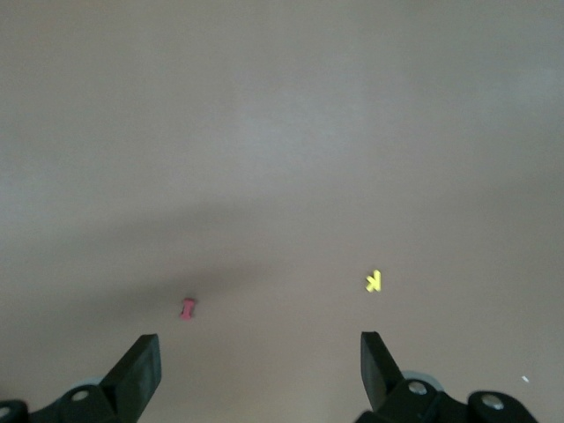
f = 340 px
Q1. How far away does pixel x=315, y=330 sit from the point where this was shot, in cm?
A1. Around 56.9cm

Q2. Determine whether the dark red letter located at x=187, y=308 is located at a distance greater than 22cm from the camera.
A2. Yes

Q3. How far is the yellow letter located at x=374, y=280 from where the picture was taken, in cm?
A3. Around 56.2cm

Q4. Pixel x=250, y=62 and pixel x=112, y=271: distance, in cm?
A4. Around 38.1cm

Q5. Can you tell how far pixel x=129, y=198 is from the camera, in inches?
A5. Around 20.1in

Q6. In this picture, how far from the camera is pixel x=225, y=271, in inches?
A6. Around 21.4in

